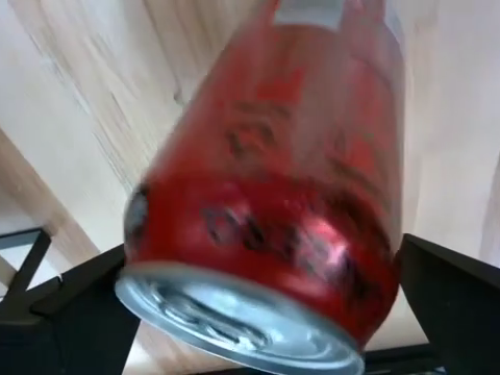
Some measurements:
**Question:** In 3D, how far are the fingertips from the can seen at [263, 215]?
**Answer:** Approx. 5 cm.

